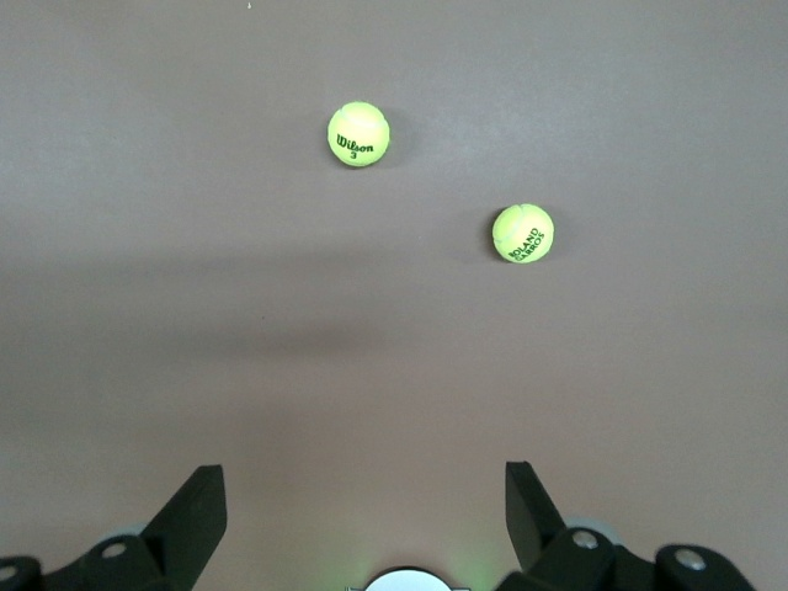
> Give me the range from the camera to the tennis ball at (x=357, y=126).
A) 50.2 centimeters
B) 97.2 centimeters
A) 50.2 centimeters
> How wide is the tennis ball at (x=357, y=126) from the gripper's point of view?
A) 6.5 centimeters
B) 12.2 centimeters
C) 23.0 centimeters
A) 6.5 centimeters
